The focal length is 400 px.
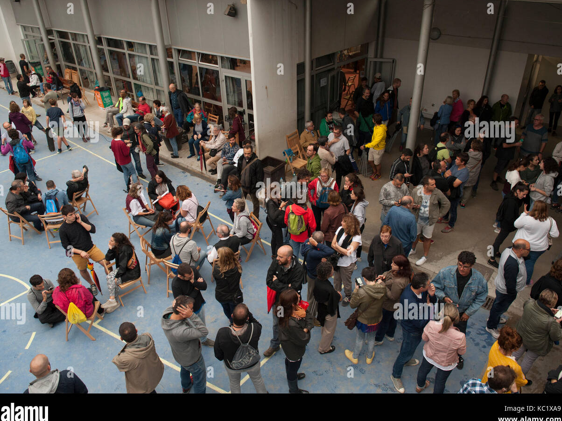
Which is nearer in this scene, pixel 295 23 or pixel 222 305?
pixel 222 305

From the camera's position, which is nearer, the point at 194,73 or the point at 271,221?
the point at 271,221

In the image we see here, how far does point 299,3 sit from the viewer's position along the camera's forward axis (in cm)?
1046

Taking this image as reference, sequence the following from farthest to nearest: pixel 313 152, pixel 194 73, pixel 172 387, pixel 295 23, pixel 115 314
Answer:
pixel 194 73 > pixel 295 23 > pixel 313 152 > pixel 115 314 > pixel 172 387

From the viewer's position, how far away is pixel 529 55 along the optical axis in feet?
37.7

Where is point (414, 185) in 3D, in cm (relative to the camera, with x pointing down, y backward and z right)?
(-55, -894, 297)

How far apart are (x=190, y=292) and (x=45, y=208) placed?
561 centimetres

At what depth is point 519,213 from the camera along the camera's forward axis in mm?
9078

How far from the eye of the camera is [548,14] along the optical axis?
34.8 ft

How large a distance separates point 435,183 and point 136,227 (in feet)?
20.2

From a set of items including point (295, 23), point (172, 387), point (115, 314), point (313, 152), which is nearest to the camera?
point (172, 387)

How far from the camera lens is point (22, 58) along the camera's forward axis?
61.7 ft

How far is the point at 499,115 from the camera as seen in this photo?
11.3 m

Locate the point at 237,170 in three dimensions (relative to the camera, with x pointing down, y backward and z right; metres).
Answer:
(-0.91, -9.07, -0.99)

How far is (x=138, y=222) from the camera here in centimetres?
815

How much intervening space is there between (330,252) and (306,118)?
673 centimetres

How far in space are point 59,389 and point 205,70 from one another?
1066cm

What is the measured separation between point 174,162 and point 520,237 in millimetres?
9112

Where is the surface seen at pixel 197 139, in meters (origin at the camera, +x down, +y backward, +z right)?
(-2.07, -11.62, -2.42)

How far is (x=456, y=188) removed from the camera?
7987 mm

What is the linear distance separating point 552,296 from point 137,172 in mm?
9800

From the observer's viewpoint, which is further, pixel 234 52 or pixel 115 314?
pixel 234 52
